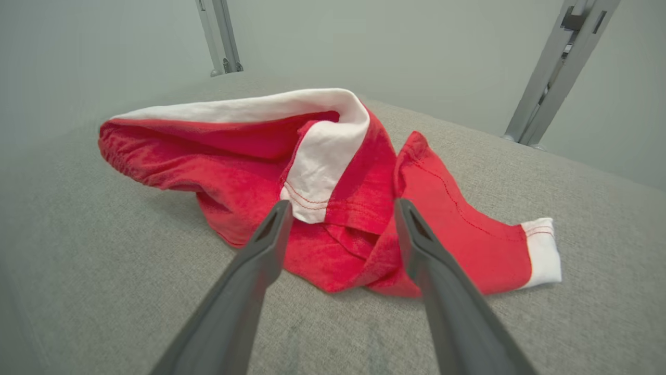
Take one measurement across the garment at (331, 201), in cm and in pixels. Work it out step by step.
Real span ≈ 12.5 cm
Endpoints: (290, 272), (379, 121)
Span in pixels = √((379 − 290)² + (272 − 121)²) = 175 px
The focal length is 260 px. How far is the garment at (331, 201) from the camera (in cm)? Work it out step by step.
Distance from the camera = focal length × real span ÷ span in pixels = 260 × 12.5 ÷ 175 = 18.6 cm
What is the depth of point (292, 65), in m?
0.856
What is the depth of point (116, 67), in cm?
66.1
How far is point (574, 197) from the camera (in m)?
0.250
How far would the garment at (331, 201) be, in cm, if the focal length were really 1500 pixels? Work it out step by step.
Distance from the camera = focal length × real span ÷ span in pixels = 1500 × 12.5 ÷ 175 = 107.1 cm
